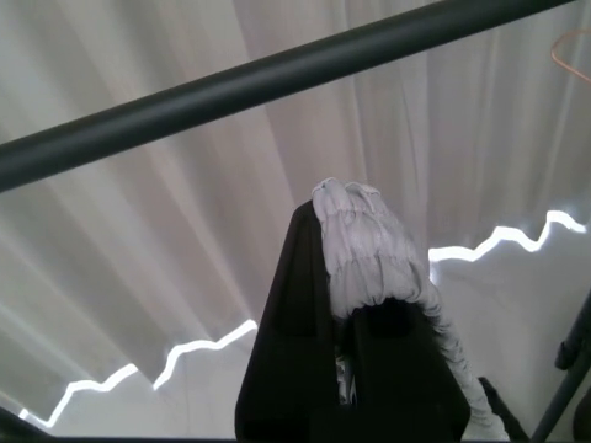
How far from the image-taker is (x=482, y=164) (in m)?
1.223

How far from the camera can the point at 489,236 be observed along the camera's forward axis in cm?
147.0

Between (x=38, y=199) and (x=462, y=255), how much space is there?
52.43 inches

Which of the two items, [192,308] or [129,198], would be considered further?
[192,308]

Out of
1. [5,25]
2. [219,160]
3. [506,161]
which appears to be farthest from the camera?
[506,161]

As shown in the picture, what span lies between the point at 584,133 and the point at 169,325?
145.4 cm

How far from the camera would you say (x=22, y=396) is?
4.125ft

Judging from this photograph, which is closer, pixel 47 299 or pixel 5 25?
pixel 5 25

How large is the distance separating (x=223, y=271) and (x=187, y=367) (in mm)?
421

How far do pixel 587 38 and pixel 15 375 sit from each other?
74.26 inches

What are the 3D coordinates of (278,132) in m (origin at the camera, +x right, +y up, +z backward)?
(-0.038, 0.217, -0.976)

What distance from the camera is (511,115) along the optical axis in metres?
1.150

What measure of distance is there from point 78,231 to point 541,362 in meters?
1.332

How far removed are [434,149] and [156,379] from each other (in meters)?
1.166

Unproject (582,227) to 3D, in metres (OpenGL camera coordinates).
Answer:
(1.054, -0.020, -1.459)

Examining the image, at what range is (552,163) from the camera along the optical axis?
1.268m

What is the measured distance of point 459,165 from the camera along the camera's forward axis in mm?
1206

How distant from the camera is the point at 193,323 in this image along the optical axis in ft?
4.404

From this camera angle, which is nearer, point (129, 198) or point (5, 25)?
point (5, 25)

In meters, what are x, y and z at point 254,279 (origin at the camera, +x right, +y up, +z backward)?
(-0.129, -0.187, -1.279)

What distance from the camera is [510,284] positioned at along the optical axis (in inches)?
53.77

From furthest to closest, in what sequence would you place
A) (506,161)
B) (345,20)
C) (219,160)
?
(506,161), (219,160), (345,20)

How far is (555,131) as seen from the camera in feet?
3.904
